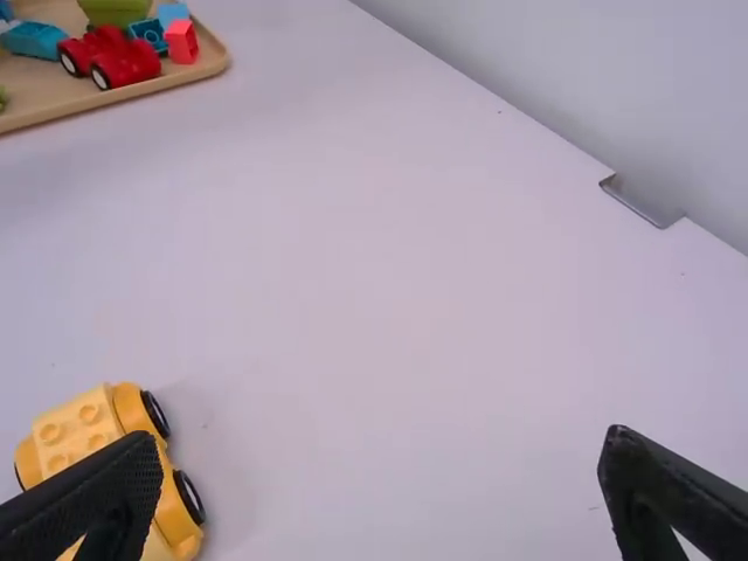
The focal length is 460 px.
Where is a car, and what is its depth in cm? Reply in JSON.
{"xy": [118, 61], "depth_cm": 42.9}
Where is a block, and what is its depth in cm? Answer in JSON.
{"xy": [180, 35], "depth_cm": 45.4}
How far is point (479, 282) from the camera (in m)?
0.315
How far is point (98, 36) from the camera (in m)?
0.452
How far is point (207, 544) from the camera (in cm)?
21.2
